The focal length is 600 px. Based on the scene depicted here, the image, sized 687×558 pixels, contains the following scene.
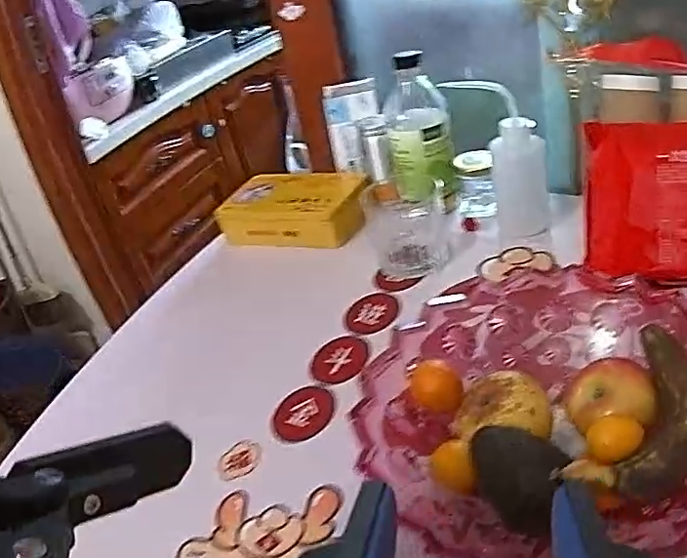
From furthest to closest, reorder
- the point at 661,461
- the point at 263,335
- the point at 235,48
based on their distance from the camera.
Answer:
the point at 235,48, the point at 263,335, the point at 661,461

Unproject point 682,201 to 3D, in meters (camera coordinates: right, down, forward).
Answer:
(0.296, -0.076, 0.467)

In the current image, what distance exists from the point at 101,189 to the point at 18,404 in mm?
589

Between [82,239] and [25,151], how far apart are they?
0.855 feet

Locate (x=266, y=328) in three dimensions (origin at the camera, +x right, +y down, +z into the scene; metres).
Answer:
(-0.080, 0.050, 0.616)

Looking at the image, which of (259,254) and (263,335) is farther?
(259,254)

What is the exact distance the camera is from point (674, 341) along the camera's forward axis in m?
0.361

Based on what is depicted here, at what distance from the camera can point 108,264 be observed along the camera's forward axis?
1.412 meters

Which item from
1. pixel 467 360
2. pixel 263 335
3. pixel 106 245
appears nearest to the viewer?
pixel 467 360

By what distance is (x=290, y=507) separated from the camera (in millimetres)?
424

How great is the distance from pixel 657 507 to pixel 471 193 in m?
0.453

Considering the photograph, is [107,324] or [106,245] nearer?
[106,245]

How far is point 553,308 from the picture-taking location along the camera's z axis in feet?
1.514

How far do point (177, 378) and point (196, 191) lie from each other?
48.36 inches

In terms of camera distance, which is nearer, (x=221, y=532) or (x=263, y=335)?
(x=221, y=532)

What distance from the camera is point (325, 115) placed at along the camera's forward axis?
0.820 m

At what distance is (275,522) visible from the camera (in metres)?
0.416

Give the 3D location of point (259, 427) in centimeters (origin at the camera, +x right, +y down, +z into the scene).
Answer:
(-7.5, 12.5, 50.0)

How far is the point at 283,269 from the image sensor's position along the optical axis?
2.303 ft

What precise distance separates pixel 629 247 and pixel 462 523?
31.5 centimetres

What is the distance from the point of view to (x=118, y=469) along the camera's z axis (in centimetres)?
13.9

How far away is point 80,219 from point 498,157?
42.11 inches

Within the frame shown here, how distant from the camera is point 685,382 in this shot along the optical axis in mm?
339
